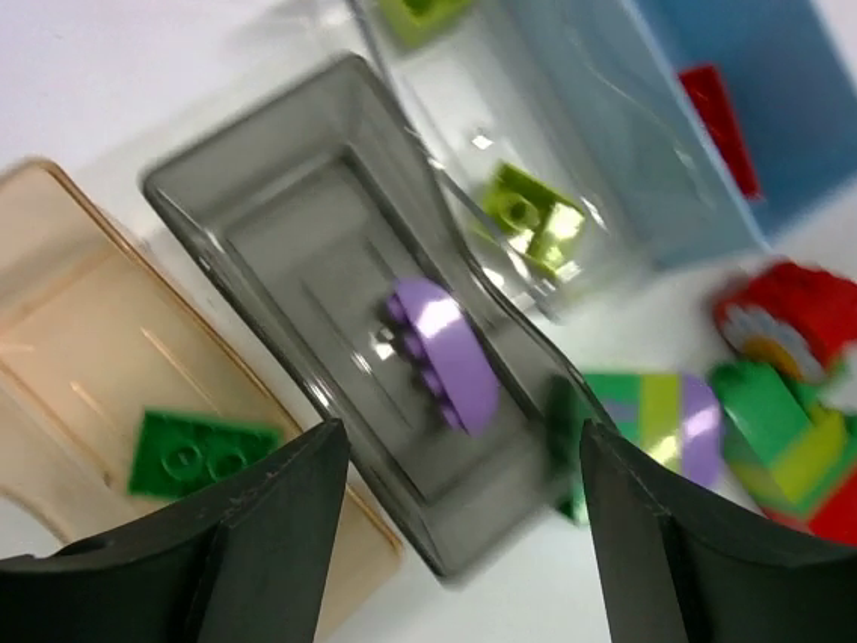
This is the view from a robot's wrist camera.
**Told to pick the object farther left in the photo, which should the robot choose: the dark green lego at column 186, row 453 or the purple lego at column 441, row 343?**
the dark green lego

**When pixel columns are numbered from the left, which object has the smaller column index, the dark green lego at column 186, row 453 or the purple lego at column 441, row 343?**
the dark green lego

